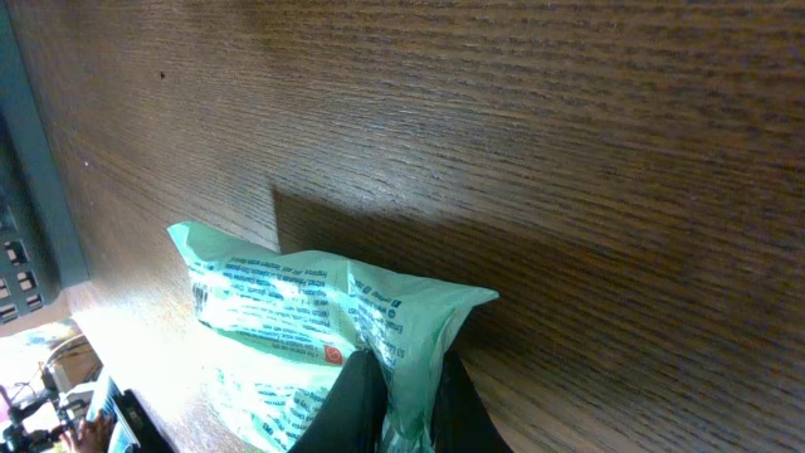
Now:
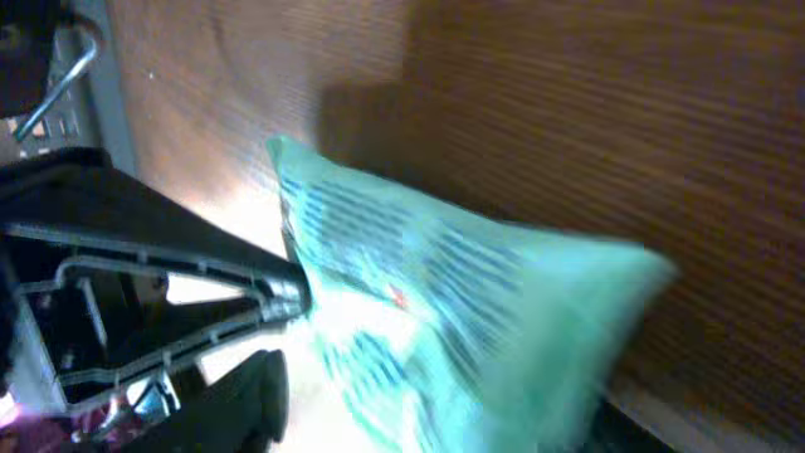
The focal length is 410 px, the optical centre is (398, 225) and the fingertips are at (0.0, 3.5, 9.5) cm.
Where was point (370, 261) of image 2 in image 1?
[298, 323]
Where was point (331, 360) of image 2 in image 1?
[272, 426]
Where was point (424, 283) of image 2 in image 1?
[352, 332]
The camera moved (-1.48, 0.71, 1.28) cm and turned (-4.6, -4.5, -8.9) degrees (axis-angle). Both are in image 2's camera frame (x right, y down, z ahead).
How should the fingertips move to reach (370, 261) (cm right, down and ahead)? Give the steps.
Same point in image 1: (298, 323)
Lens distortion: small
With the camera's turn undone = (298, 323) rotated by (4.6, 4.5, 8.9) degrees = (322, 274)
Disparity in x = 322 − 370 = -48 px
Pixels from centre = 322 − 398 = -76 px
Depth = (focal length × move right − pixels from centre × move ahead) ÷ disparity = (410 × (-1.48) − (-76) × 1.28) ÷ (-48) = (-606.8 − (-97.28)) ÷ (-48) = -509.52 ÷ (-48) = 10.6 cm
Right of the camera = (x − centre x) × depth ÷ focal length = (370 − 398) × 10.6 ÷ 410 = -0.7 cm
Down from the camera = (y − centre y) × depth ÷ focal length = (261 − 225) × 10.6 ÷ 410 = 0.9 cm
From the fingertips = (right, down, depth) − fingertips = (-0.7, 0.9, 10.6) − (0.0, 3.5, 9.5) = (-0.7, -2.6, 1.1) cm
Between the fingers? no
